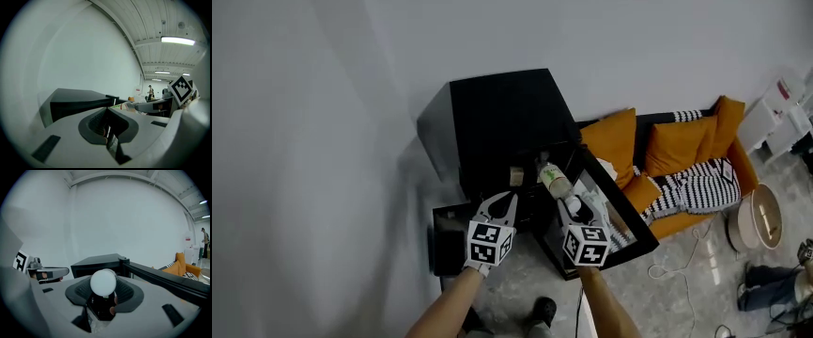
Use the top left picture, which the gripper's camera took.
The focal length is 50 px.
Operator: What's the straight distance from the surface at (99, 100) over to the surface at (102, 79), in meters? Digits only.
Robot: 0.481
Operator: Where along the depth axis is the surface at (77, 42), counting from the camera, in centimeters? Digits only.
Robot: 41.7
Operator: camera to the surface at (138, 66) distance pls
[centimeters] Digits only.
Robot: 271.8
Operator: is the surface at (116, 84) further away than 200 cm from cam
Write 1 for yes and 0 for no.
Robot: 0
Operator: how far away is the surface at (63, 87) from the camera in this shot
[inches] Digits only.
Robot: 15.3
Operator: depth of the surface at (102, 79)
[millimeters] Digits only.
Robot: 724
